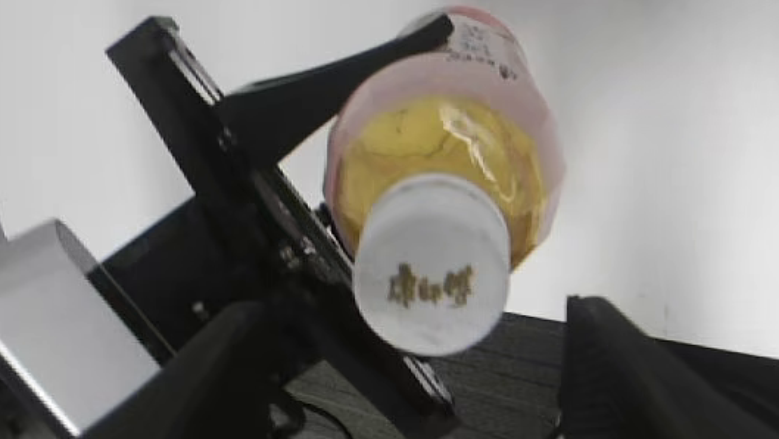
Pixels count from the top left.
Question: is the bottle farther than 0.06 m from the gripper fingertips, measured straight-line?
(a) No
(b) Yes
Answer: (a) No

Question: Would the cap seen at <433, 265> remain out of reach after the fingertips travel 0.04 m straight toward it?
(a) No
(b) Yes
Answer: (a) No

